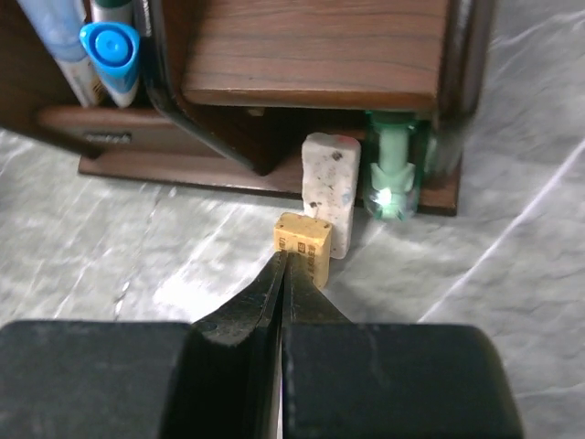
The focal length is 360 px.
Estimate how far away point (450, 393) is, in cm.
3.0
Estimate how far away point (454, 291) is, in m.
0.15
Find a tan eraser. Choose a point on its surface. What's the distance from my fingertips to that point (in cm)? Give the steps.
Where the fingertips would meet: pixel (286, 262), depth ≈ 14.9 cm
Tan eraser: pixel (303, 235), depth ≈ 13.5 cm
Ahead = object depth − fingertip depth = 13.5 − 14.9 = -1.4 cm
Right of the fingertips ≈ 0.7 cm
Down from the fingertips ≈ -1.2 cm
Distance = √(ahead² + right² + down²) = √((-1.4)² + 0.7² + (-1.2)²) = 2.0 cm
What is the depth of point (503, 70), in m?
0.16
